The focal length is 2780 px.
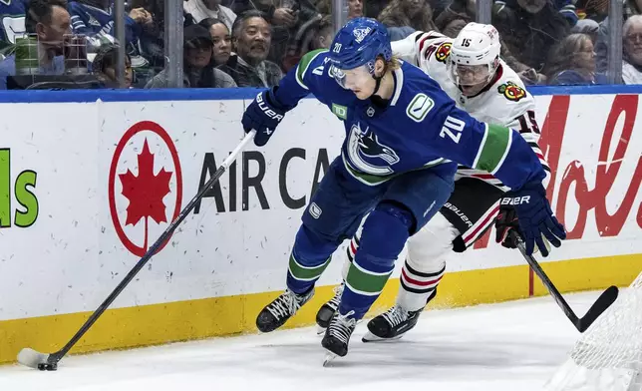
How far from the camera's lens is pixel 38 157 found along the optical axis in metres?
9.17

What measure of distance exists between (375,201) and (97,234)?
3.18ft

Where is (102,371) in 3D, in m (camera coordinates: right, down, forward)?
(-0.71, 0.57, 8.99)

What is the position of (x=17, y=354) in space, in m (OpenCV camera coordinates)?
(-1.00, 0.52, 9.12)

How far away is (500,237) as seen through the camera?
10211 mm

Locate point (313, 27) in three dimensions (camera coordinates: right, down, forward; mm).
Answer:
(-30, -677, 11211)

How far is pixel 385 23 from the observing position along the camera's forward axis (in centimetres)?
1162

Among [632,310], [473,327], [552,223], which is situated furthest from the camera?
[473,327]

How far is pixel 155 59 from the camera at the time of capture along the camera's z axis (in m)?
10.2

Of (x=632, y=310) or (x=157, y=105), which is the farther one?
(x=157, y=105)

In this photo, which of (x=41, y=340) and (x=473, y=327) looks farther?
(x=473, y=327)

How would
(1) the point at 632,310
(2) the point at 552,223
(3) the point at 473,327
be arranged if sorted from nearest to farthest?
1. (1) the point at 632,310
2. (2) the point at 552,223
3. (3) the point at 473,327

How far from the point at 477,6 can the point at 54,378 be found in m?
4.13

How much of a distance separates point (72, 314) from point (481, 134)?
5.42 ft

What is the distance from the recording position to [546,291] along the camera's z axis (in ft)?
41.5

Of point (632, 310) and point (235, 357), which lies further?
point (235, 357)

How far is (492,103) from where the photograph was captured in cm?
1000

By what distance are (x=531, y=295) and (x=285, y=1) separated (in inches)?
88.4

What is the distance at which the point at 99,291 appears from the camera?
31.5ft

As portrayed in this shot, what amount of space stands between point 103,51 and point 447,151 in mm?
1620

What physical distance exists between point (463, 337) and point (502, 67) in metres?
1.11

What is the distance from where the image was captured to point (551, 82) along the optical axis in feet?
41.9

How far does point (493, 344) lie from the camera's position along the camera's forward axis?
1034cm
